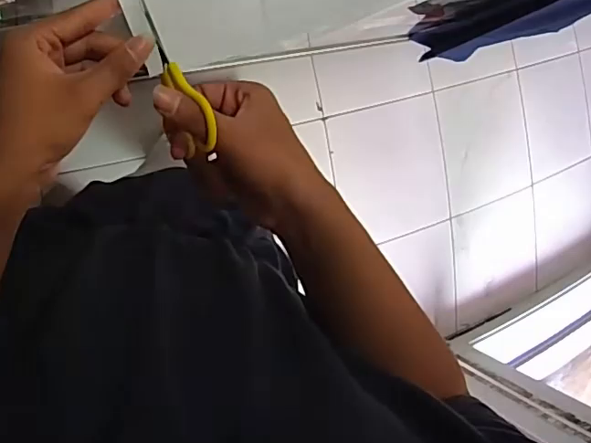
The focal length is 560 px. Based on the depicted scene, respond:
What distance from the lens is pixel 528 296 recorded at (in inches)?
78.26

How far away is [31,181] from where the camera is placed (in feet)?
1.032

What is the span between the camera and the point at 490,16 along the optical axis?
42.47 inches

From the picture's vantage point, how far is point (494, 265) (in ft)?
6.189

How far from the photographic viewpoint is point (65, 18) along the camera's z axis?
0.323 meters

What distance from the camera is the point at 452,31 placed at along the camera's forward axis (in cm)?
125.6

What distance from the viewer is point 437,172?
175.6cm

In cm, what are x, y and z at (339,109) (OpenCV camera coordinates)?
(13.2, -31.0, 159.3)

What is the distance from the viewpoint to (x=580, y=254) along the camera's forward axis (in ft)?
6.713

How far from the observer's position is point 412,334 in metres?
0.424
